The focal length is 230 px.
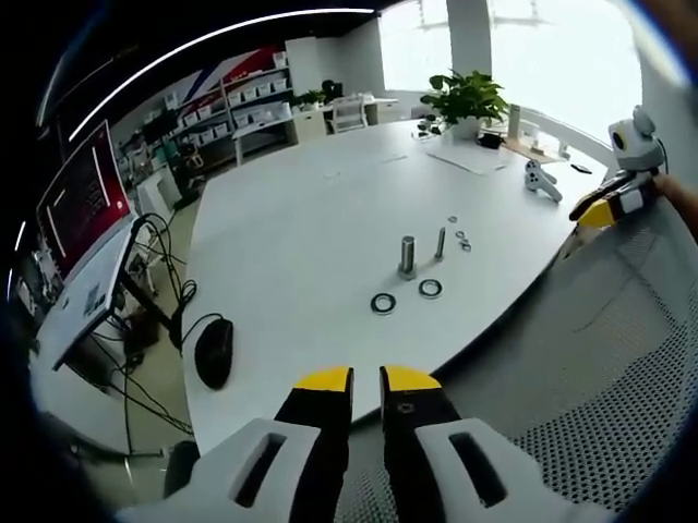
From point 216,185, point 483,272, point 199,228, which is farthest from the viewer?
point 216,185

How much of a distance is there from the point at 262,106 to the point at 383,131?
4.67 meters

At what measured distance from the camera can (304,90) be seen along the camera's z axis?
4042 millimetres

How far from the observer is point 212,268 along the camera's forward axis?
1.405 feet

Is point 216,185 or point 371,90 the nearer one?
point 216,185

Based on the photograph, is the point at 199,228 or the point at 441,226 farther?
the point at 199,228

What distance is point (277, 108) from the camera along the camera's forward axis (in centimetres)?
265.2

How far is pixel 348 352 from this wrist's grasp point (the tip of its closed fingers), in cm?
16.6

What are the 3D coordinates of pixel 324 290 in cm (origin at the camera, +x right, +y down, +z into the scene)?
(-6.1, 4.0, 35.5)

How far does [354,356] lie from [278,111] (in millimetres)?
3503

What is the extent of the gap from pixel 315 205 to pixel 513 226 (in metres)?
0.47

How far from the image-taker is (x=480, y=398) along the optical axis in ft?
0.71

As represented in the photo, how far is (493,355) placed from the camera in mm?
254

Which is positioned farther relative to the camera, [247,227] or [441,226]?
[247,227]

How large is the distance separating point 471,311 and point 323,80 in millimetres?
5811

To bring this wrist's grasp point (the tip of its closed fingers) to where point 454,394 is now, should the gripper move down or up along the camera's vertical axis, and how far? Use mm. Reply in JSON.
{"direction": "down", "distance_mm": 105}

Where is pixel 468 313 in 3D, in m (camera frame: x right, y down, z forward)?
(0.147, 0.068, 0.295)

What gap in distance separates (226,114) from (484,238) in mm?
5703

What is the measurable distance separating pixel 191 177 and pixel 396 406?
500.9cm

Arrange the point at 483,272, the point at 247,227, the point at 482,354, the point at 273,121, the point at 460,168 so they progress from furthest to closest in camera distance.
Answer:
1. the point at 273,121
2. the point at 460,168
3. the point at 247,227
4. the point at 483,272
5. the point at 482,354

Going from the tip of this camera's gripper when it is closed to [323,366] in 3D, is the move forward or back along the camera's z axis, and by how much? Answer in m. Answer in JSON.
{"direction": "forward", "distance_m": 0.143}

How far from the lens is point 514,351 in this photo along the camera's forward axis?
0.821 feet

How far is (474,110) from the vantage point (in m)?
0.75

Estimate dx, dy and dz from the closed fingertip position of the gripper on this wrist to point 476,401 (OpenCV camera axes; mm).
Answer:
(137, 113, 91)

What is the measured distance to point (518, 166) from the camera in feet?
2.20

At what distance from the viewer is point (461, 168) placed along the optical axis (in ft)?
2.11

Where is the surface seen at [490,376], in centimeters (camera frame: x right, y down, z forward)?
(16.0, 14.2, 23.5)
